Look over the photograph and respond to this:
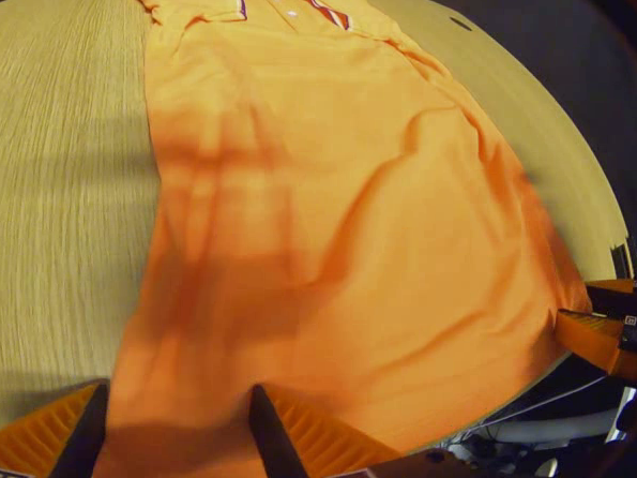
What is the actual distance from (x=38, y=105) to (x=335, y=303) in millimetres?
235

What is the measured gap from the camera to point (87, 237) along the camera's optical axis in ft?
0.445

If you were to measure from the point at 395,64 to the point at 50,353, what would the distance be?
0.376m

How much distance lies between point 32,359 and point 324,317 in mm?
138

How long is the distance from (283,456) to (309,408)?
3.2 cm

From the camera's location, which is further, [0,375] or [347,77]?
[347,77]

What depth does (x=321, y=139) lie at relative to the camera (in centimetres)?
21.1

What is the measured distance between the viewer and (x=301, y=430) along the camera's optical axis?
11.0 centimetres

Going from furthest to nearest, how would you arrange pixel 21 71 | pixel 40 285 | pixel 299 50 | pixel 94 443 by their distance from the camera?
pixel 299 50 > pixel 21 71 > pixel 40 285 > pixel 94 443

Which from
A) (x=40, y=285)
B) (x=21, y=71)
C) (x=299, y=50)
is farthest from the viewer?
(x=299, y=50)

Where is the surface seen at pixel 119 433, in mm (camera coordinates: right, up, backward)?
(-74, -95, -104)

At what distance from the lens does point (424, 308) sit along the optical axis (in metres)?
0.184

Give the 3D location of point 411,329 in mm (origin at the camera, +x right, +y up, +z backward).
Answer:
(53, -52, -175)

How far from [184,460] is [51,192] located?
0.168m

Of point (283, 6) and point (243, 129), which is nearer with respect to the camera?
point (243, 129)

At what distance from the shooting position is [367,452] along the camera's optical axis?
0.097 m

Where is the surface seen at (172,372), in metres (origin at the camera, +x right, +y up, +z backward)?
(-0.057, -0.065, -0.124)

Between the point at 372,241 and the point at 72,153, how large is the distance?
17.8cm

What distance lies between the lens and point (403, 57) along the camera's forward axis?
316 millimetres

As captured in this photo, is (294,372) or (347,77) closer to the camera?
(294,372)

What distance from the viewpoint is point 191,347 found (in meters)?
0.132

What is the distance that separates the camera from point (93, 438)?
0.284 feet

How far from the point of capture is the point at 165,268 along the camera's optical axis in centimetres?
14.3
